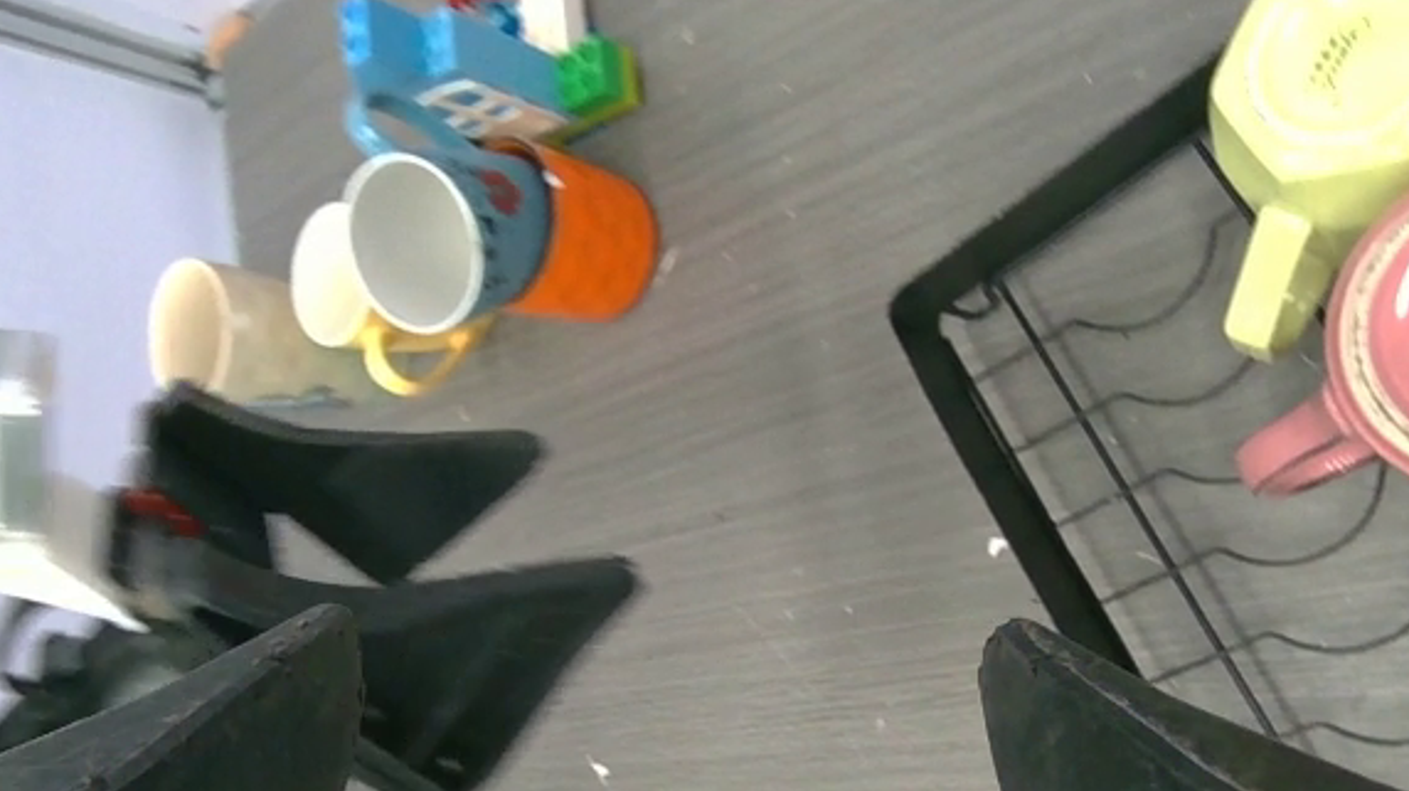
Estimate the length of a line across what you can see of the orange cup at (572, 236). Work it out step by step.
True size ≈ 8.3 cm
Edge pixels: (572, 156), (572, 319)
Size in pixels = 319 - 156 = 163 px
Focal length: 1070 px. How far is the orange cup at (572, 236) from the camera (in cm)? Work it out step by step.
Depth = focal length * true size / size in pixels = 1070 * 8.3 / 163 = 54.5 cm
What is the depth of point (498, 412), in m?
0.675
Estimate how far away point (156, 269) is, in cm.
89.5
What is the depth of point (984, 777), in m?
0.482
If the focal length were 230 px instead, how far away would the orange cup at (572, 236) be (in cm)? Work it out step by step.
Depth = focal length * true size / size in pixels = 230 * 8.3 / 163 = 11.7 cm
